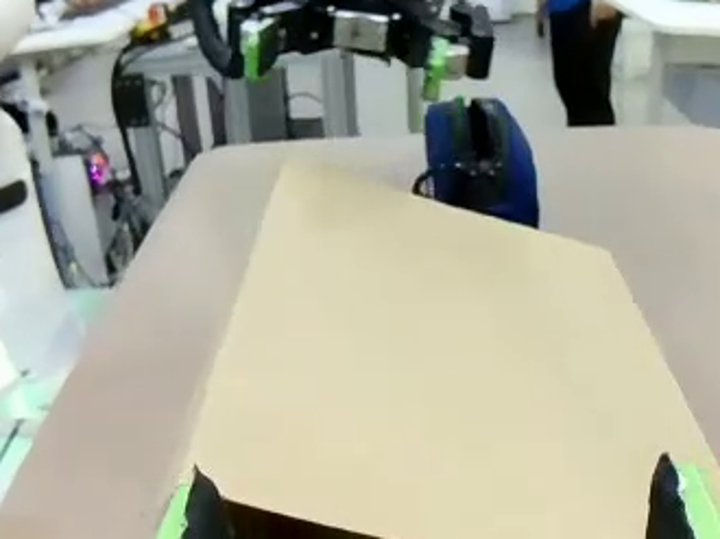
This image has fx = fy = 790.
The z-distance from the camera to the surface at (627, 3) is one hundred fifty-eight centimetres.
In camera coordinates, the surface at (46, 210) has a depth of two hundred fifteen centimetres.
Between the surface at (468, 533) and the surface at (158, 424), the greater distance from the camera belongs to the surface at (158, 424).
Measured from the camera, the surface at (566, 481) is twenty-five centimetres away.
